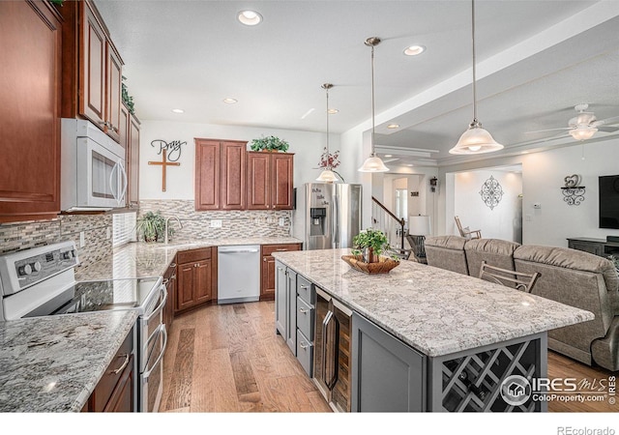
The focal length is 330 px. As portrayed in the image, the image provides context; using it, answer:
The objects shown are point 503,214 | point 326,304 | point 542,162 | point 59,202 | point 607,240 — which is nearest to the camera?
point 59,202

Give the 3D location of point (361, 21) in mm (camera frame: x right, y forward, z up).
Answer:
(350, 2199, 1325)

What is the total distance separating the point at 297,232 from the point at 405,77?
8.64ft

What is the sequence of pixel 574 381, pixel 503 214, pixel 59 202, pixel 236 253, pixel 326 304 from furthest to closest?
pixel 503 214 > pixel 236 253 > pixel 574 381 > pixel 326 304 > pixel 59 202

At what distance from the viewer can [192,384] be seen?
2.48 metres

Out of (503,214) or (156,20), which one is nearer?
(156,20)

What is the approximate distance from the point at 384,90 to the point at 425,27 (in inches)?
47.4

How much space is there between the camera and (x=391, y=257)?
2.50m

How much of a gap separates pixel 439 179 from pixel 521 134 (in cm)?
327

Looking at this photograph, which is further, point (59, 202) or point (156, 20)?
point (156, 20)

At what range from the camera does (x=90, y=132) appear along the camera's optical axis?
1.57 metres

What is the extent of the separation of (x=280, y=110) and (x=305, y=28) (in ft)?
6.41

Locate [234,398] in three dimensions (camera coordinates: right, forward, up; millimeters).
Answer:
(-530, 2299, -1282)

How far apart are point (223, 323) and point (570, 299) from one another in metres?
3.37

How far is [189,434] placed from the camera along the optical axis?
2.31 ft

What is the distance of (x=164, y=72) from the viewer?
306 cm

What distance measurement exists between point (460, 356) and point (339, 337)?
830 mm

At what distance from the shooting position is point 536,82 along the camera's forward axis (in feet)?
11.3

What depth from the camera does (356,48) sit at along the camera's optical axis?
2.57m

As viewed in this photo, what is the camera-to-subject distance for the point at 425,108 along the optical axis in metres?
3.59

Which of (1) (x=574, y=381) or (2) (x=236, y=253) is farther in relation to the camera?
(2) (x=236, y=253)

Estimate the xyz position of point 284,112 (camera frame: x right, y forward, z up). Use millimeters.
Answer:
(-325, 4289, 1384)

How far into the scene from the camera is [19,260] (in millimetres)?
1483
